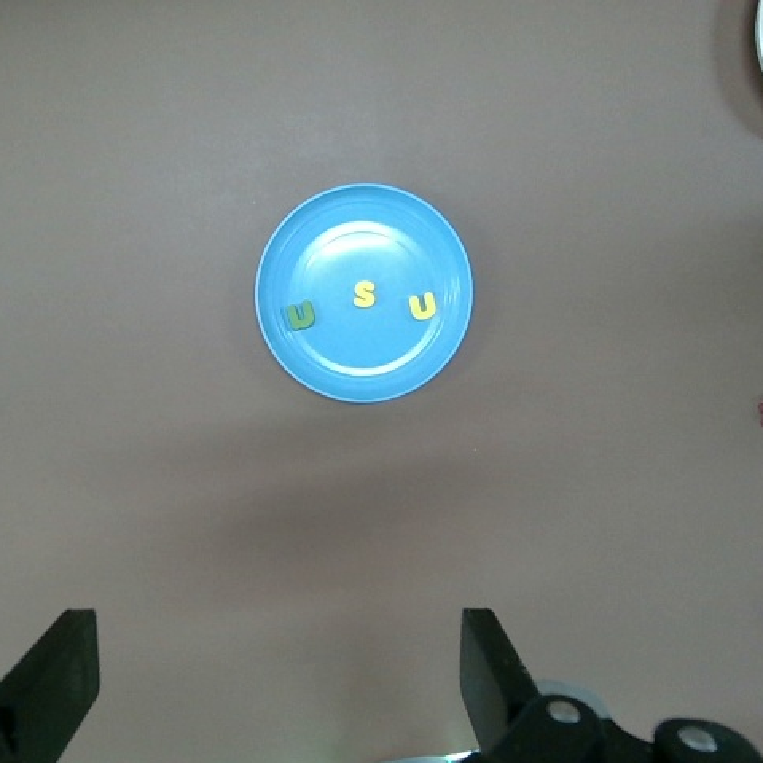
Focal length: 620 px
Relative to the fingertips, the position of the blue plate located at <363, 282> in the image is higher.
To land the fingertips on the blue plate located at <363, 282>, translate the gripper 2 in to the right, 5 in up and 17 in forward.
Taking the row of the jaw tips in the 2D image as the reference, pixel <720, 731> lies below it.
